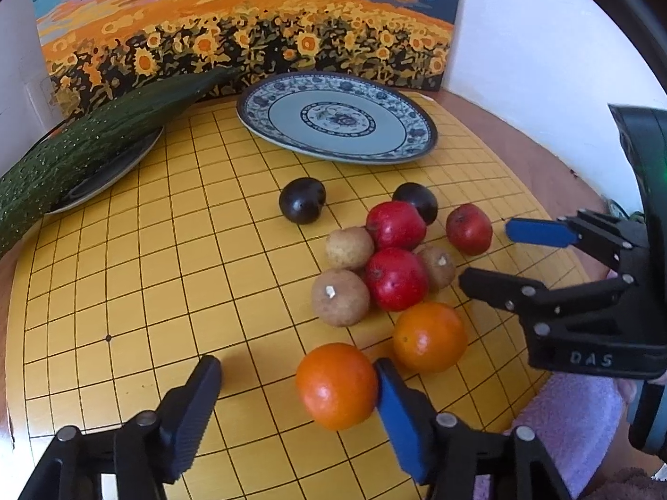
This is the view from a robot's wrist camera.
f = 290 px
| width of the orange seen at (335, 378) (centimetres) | 2.8 |
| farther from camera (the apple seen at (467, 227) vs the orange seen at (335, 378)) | apple |
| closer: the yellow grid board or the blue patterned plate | yellow grid board |
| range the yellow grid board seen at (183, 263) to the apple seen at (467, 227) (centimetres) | 16.2 |
